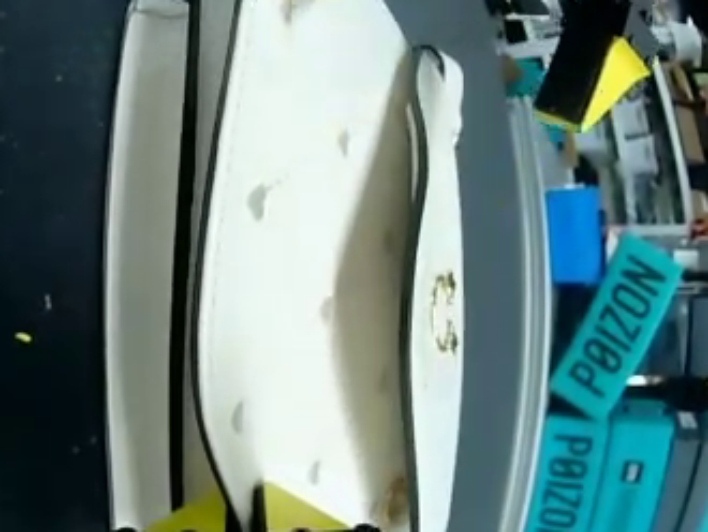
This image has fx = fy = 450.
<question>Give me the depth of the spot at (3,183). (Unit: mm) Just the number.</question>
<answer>79</answer>
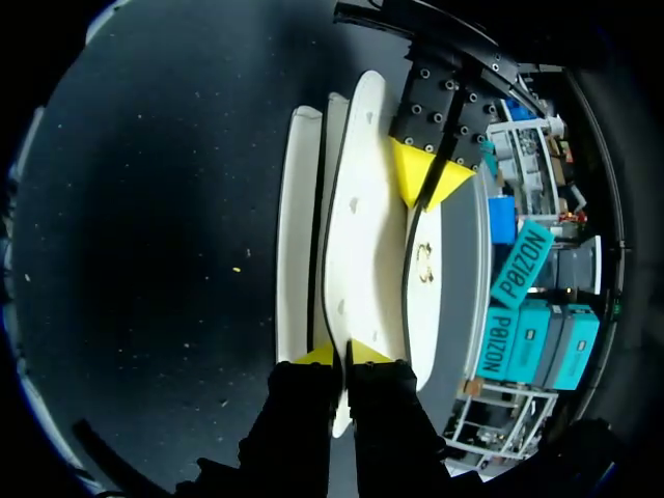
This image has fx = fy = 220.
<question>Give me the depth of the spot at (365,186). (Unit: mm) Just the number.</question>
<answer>109</answer>
